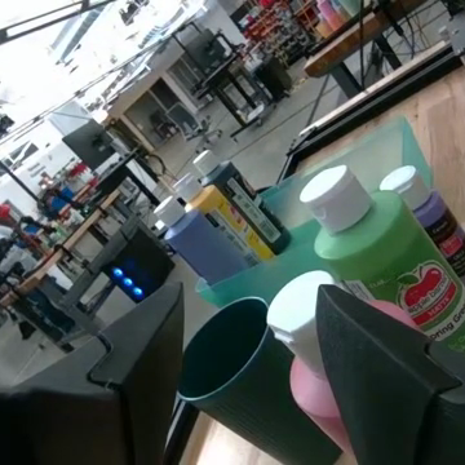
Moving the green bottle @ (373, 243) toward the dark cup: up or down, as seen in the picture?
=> Down
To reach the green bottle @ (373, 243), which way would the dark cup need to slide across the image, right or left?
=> Right
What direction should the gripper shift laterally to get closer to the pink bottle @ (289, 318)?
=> Right
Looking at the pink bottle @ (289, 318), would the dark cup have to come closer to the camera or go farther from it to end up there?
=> Closer
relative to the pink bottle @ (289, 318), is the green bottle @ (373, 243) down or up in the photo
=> Up
